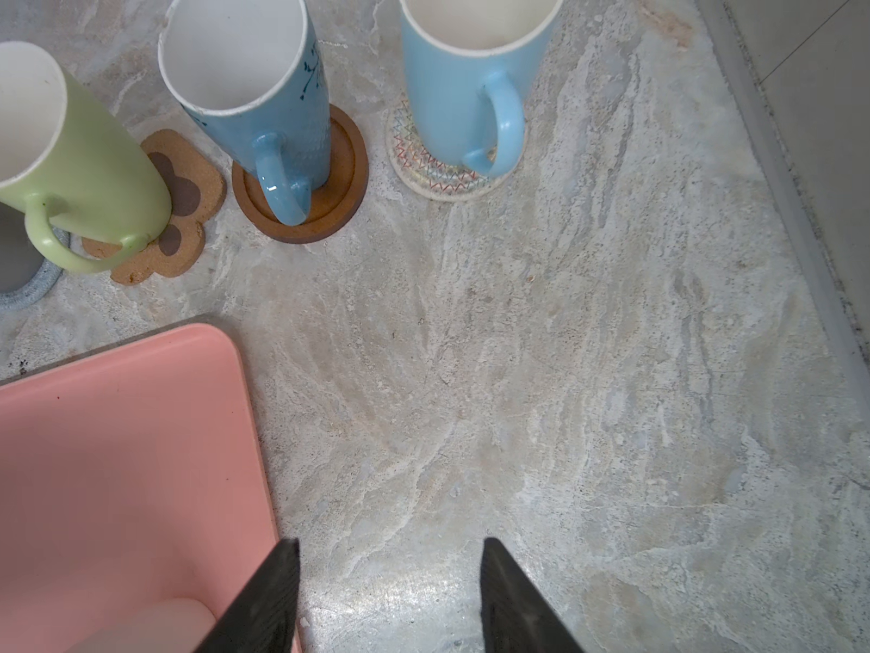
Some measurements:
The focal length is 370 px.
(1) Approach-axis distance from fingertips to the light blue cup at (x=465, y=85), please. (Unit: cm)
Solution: 16.8 cm more.
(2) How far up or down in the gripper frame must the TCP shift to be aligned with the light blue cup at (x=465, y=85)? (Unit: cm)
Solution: Shift 11.8 cm up.
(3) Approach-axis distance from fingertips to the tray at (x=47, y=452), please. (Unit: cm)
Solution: 17.0 cm more.
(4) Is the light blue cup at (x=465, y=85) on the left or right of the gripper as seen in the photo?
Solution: Pretty sure it's right.
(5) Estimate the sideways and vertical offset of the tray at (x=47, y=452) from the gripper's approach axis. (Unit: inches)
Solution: You'd move 10.4 in to the left and 4.4 in down.
